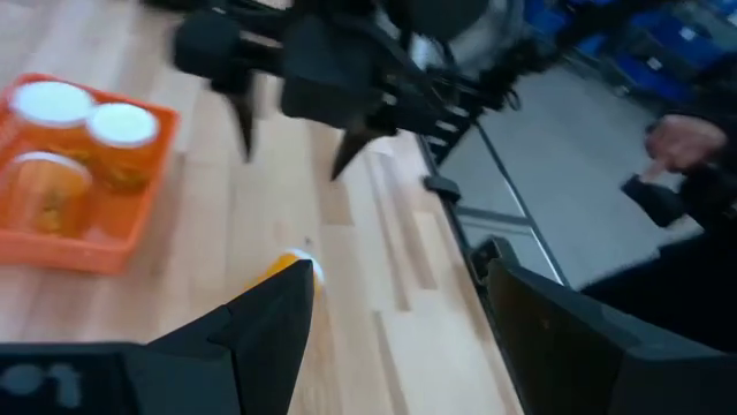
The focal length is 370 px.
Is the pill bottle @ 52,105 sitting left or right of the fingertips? Left.
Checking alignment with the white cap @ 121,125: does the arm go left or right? Left.
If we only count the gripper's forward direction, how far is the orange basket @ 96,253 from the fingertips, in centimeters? Around 11.7 centimeters.
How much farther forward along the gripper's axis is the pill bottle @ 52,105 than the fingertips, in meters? Around 0.181 meters.
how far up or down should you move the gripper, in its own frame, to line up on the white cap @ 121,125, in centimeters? Up: 2.0 centimeters.
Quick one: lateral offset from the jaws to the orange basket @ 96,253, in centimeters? Left: 18.8 centimeters.
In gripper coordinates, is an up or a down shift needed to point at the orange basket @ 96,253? Down.
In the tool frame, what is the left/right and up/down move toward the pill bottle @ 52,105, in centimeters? Left: 24.2 centimeters, up: 3.6 centimeters.
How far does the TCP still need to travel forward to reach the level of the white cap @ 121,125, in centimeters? Around 19.3 centimeters.
